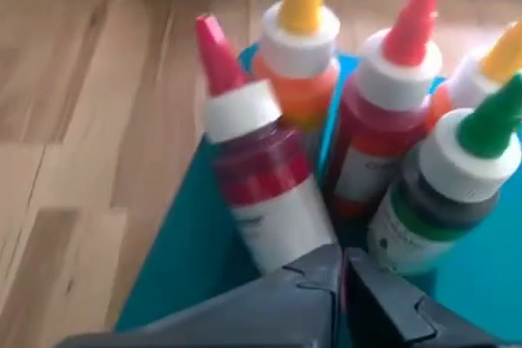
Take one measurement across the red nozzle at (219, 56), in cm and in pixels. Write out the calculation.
Actual size ~ 2.4 cm
Edge pixels: (205, 15), (230, 89)
Size in pixels = sqrt((230 - 205)**2 + (89 - 15)**2) = 78 px
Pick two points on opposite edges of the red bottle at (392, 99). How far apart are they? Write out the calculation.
Actual size ~ 3.2 cm
Edge pixels: (344, 90), (427, 106)
Size in pixels = sqrt((427 - 344)**2 + (106 - 90)**2) = 85 px
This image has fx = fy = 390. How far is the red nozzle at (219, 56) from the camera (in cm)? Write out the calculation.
Depth = focal length * actual size / size in pixels = 390 * 2.4 / 78 = 12.0 cm
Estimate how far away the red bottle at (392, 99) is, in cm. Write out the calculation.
Depth = focal length * actual size / size in pixels = 390 * 3.2 / 85 = 14.7 cm
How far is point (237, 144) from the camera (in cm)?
13.2
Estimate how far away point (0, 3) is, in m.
0.267
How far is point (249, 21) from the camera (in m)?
0.282
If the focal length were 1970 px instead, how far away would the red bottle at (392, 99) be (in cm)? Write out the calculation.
Depth = focal length * actual size / size in pixels = 1970 * 3.2 / 85 = 74.2 cm
